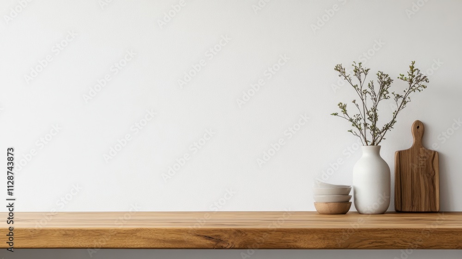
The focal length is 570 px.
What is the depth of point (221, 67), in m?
2.177
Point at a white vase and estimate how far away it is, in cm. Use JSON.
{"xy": [371, 182], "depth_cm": 198.0}
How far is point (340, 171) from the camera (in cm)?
211.3
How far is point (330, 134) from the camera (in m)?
2.130
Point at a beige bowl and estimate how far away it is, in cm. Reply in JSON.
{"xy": [332, 207], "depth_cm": 195.2}
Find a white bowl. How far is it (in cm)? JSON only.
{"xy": [332, 190], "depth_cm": 195.9}
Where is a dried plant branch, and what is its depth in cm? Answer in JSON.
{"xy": [375, 98], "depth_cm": 205.6}
